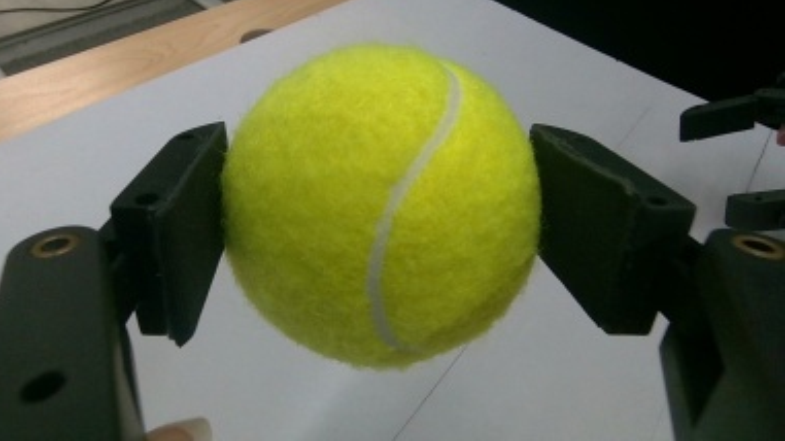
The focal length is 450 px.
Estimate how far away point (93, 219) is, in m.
0.26
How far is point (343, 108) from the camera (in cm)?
8.2
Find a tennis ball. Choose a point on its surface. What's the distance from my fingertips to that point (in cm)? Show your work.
Where the fingertips would meet: pixel (367, 174), depth ≈ 10.8 cm
Tennis ball: pixel (380, 178), depth ≈ 7.8 cm
Ahead = object depth - fingertip depth = 7.8 - 10.8 = -3.0 cm
Right of the fingertips ≈ 0.1 cm
Down from the fingertips ≈ 0.2 cm
Total distance = sqrt(ahead^2 + right^2 + down^2) = sqrt((-3.0)^2 + 0.1^2 + 0.2^2) = 3.0 cm
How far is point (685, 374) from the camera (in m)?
0.07
